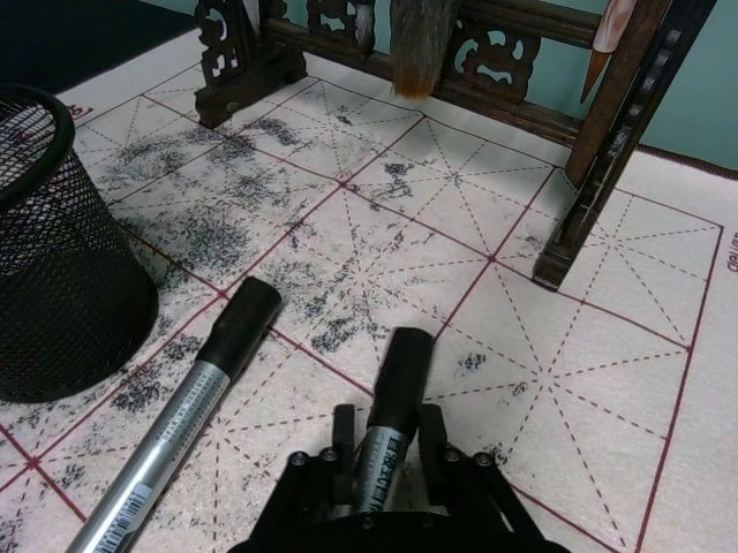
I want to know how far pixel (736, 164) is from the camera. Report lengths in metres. 0.296 meters
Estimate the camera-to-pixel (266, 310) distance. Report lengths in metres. 0.209 meters
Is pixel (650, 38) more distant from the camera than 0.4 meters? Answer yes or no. no
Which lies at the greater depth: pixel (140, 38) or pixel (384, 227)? pixel (140, 38)
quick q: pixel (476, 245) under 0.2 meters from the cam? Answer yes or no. no
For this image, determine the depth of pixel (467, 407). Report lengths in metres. 0.193 meters
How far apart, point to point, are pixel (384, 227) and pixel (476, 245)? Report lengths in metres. 0.053 meters
